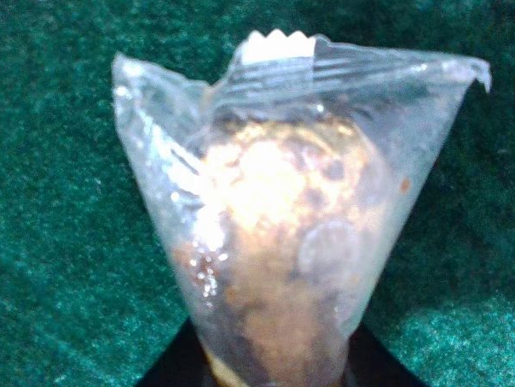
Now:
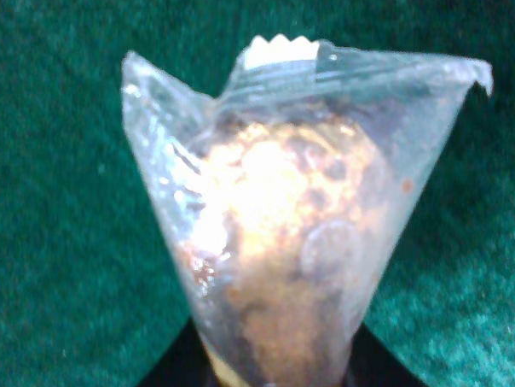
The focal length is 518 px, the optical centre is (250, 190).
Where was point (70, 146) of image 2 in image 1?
[13, 359]
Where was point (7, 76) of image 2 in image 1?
out of view
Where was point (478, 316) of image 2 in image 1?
out of view
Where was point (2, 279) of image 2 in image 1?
out of view
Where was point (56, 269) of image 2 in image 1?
out of view
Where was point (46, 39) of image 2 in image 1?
out of view
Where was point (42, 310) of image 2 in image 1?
out of view
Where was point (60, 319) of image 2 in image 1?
out of view
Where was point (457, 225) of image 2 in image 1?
out of view
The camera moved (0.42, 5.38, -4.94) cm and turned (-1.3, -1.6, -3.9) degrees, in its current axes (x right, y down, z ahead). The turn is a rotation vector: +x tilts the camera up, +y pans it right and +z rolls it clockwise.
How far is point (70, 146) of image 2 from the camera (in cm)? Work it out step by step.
Match in image 1: (13, 359)
Lens distortion: small
Corrected for the turn = (13, 359) rotated by (1.3, 1.6, 3.9) degrees = (22, 328)
Shift in y = 328 − 146 = 182 px
Pixels from centre = 328 − 190 = 138 px
Depth = (focal length × move down − pixels from centre × move ahead) / shift = (518 × 5.38 − 138 × (-4.94)) / 182 = (2786.84 − (-681.72)) / 182 = 3468.56 / 182 = 19.1 cm
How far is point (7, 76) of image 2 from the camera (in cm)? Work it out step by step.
Match in image 1: out of view, so can't triangulate
Depth ≈ 18.1 cm
